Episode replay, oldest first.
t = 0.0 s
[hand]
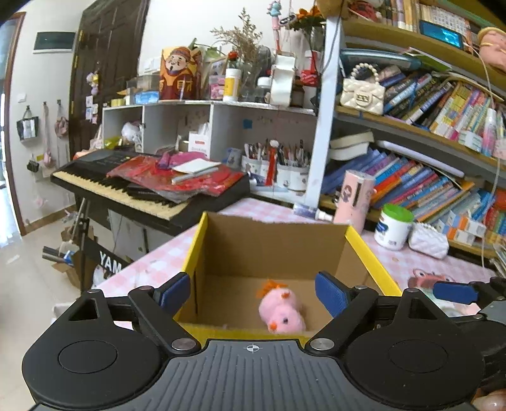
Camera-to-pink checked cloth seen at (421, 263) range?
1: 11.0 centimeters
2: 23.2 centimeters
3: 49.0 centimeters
3
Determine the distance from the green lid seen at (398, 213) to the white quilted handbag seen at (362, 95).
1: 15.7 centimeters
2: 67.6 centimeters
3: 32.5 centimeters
3
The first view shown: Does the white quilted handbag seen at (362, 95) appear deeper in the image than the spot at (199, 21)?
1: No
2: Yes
1
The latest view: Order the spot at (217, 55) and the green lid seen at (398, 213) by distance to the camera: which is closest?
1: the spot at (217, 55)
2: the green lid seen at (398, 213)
2
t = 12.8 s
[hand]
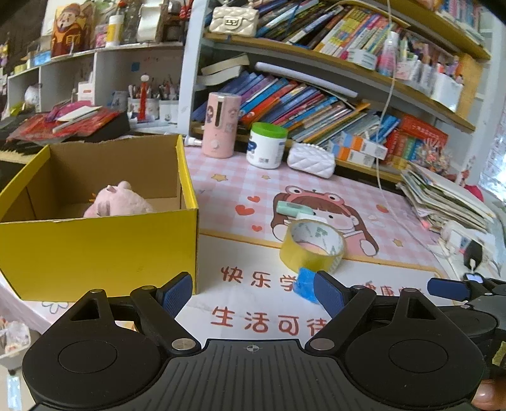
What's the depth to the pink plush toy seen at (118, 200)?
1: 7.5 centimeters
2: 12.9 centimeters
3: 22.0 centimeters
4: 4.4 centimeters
3
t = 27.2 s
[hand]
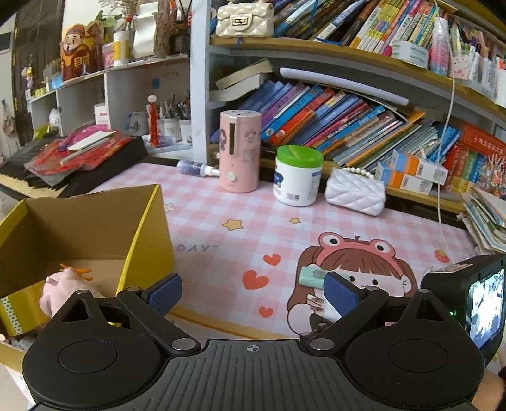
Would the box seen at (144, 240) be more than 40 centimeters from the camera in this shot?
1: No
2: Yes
1
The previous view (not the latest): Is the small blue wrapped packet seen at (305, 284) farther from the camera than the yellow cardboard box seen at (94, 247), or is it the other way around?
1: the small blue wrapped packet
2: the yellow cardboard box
1
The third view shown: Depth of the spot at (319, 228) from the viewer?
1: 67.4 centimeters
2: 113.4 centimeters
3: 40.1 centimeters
3
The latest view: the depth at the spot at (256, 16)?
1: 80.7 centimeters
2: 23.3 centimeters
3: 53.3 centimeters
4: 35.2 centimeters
4
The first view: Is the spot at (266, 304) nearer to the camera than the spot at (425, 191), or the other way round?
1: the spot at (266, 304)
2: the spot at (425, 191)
1
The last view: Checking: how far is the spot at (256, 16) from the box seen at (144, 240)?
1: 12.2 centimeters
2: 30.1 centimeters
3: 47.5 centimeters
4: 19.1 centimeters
3
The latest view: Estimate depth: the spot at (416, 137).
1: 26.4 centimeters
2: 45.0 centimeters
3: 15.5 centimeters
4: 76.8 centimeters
2
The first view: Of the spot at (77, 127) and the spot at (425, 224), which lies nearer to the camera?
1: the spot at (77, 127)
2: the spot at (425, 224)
2
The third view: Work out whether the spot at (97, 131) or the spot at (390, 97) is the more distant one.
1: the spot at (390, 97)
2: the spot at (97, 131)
2
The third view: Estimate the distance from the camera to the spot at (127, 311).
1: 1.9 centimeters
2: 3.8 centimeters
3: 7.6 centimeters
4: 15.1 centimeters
3
